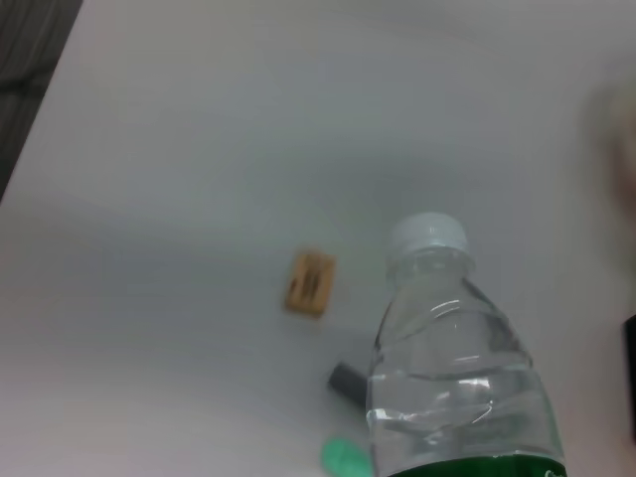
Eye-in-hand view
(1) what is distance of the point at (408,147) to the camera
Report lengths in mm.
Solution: Somewhere near 399 mm.
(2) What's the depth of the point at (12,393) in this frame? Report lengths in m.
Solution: Depth: 0.281 m.
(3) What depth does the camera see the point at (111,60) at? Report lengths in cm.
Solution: Approximately 38.4 cm.
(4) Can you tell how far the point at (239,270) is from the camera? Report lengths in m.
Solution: The camera is 0.333 m from the point at (239,270).
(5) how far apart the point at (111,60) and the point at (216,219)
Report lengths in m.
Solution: I get 0.130 m.
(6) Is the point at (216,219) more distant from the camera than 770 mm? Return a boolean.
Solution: false
